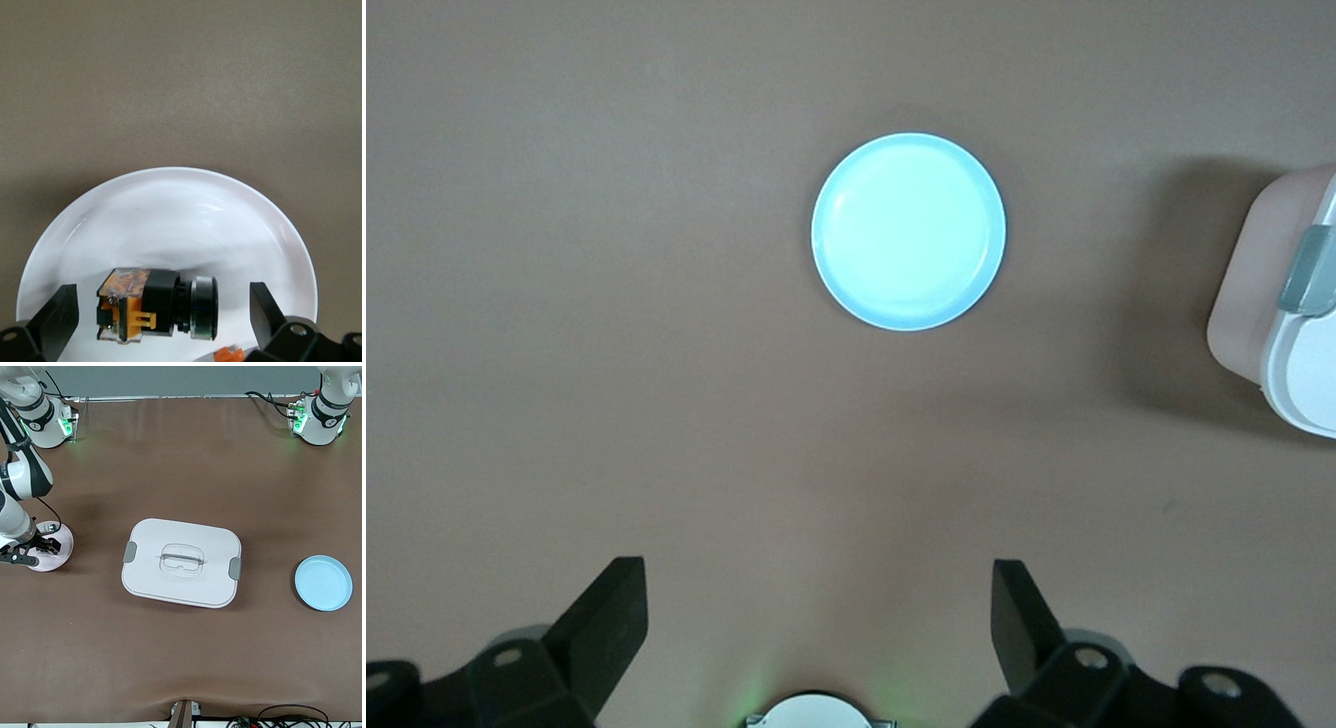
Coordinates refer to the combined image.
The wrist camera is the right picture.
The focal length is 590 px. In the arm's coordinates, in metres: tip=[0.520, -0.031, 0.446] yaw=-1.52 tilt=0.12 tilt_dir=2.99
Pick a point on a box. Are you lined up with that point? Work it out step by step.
Box: pixel (1290, 304)
Going straight down, the gripper lands at: (856, 341)
Error right in the picture ≈ 0.332 m
Error up in the picture ≈ 0.048 m
Picture right, in the arm's axes = (cos(yaw), sin(yaw)) = (cos(-1.52), sin(-1.52)) = (0.051, -0.999)
Picture up, in the arm's axes = (-sin(yaw), cos(yaw)) = (0.999, 0.051)
Move = error right × picture right + error up × picture up = 0.332 × (0.051, -0.999) + 0.048 × (0.999, 0.051) = (0.065, -0.329) m
Goal = tip + move = (0.520, -0.031) + (0.065, -0.329) = (0.585, -0.360) m
Length of the move = √(0.065² + (-0.329)²) = 0.335 m
Lined up (within 0.02 m)? 0.335 ≥ 0.02, so no
